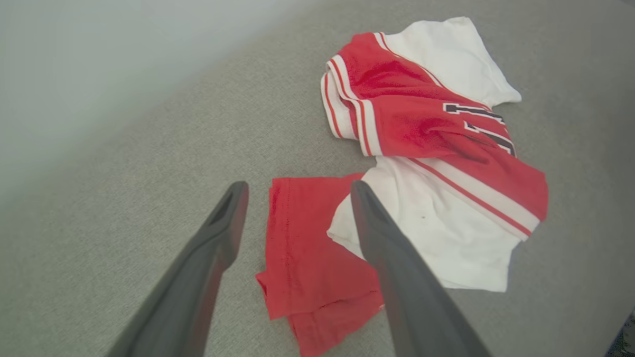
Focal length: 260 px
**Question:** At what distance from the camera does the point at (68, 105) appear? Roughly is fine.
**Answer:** About 39 centimeters.

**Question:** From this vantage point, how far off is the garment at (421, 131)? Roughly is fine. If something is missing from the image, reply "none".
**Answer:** About 22 centimeters.

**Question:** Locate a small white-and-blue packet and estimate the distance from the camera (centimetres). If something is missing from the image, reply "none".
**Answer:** none

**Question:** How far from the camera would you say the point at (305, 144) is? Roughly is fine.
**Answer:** About 28 centimeters.

